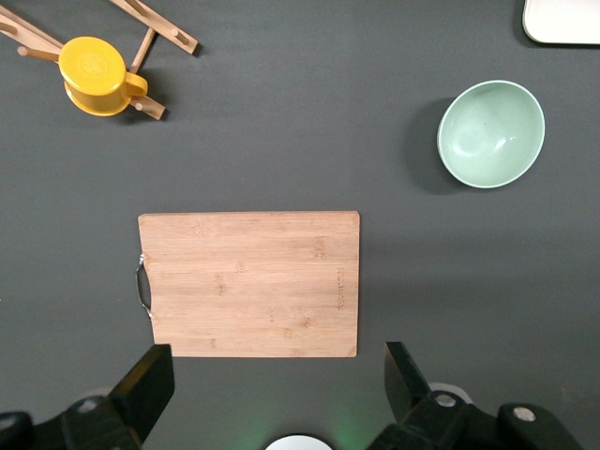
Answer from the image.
Along the viewing direction, how far away is the spot at (x=74, y=272)? Give it in m.
Answer:
Around 0.579 meters
How far into the scene is the spot at (x=534, y=329), counting from the camera? Give it in m.
Answer:
Around 0.579 meters
Tell me: the spot at (x=403, y=399) or the spot at (x=217, y=88), which is nearer the camera?
Answer:
The spot at (x=403, y=399)
Say whether the spot at (x=290, y=134) is located less than 1.1 meters from the camera that shot this.
Answer:
Yes
